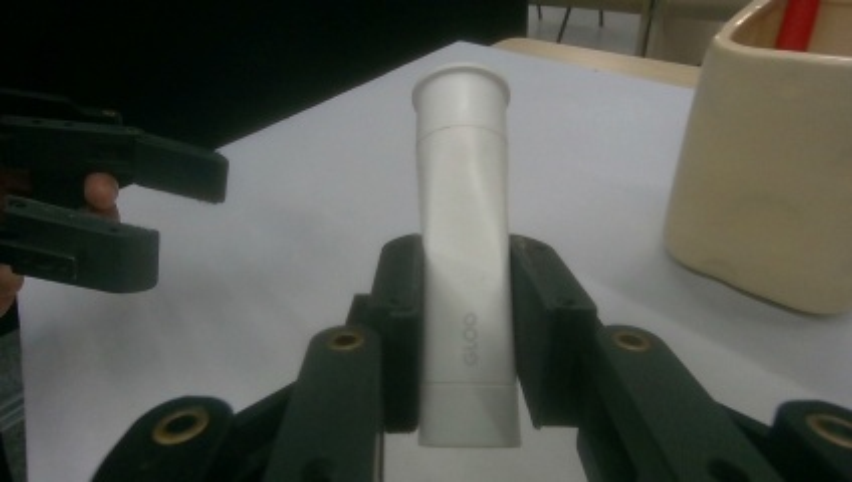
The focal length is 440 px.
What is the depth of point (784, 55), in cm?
14.4
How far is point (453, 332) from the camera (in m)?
0.076
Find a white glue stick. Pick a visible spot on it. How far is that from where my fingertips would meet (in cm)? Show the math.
Where the fingertips would meet: at (459, 266), depth ≈ 11.2 cm
White glue stick: at (469, 386), depth ≈ 7.6 cm
Ahead = object depth − fingertip depth = 7.6 − 11.2 = -3.6 cm
Right of the fingertips ≈ -0.1 cm
Down from the fingertips ≈ 1.9 cm
Distance = √(ahead² + right² + down²) = √((-3.6)² + (-0.1)² + 1.9²) = 4.1 cm
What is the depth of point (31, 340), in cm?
25.4
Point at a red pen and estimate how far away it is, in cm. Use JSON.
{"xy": [800, 37], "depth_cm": 18.1}
